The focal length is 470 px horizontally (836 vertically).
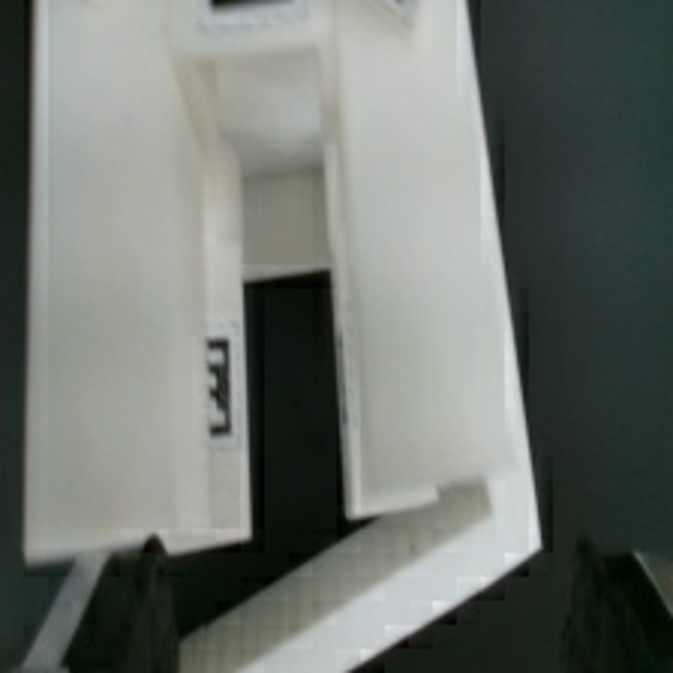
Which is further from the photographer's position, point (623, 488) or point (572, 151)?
point (623, 488)

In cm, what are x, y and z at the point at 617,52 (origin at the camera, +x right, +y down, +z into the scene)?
(12.4, -7.0, 21.4)

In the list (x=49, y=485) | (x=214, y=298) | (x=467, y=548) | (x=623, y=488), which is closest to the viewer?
(x=49, y=485)

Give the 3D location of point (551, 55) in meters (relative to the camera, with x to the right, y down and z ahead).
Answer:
(0.093, -0.069, 0.212)

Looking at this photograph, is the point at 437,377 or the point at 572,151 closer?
the point at 437,377

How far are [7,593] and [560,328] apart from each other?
11.43 inches

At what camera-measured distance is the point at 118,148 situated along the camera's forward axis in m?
0.111

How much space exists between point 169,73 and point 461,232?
7.5 centimetres

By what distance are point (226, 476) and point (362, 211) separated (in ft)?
0.276

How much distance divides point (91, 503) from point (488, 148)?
180mm

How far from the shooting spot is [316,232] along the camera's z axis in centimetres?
21.7

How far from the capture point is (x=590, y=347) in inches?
9.45

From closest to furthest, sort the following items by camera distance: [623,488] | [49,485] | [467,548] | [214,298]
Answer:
[49,485], [214,298], [467,548], [623,488]

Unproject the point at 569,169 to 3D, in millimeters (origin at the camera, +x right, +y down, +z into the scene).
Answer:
(106, -42, 222)

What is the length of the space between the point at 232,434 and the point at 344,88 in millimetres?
89

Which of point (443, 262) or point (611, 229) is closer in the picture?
point (443, 262)

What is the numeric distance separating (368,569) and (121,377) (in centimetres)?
15.0

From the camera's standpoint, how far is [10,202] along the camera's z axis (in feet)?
0.687

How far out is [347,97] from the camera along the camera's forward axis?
0.389ft

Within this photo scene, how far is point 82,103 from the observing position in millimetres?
110

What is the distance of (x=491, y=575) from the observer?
0.223 meters

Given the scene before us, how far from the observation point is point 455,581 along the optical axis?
0.222m

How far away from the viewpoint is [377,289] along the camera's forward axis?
12.0cm
